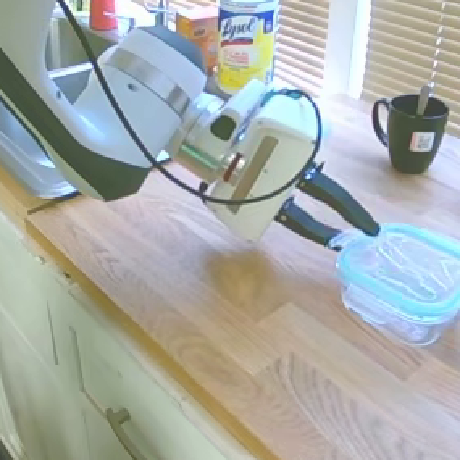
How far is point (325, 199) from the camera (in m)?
0.671
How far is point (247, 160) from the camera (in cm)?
68.4
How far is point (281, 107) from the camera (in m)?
0.636
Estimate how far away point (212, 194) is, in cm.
74.4
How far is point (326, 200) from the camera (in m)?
0.671
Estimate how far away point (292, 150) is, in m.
0.640
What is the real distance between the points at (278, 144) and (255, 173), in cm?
5.6
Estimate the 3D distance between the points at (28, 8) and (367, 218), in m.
0.403
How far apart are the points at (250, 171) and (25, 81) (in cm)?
28.5
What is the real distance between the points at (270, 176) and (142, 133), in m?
0.161
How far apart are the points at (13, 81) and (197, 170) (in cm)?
25.7
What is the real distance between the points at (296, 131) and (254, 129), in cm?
4.5
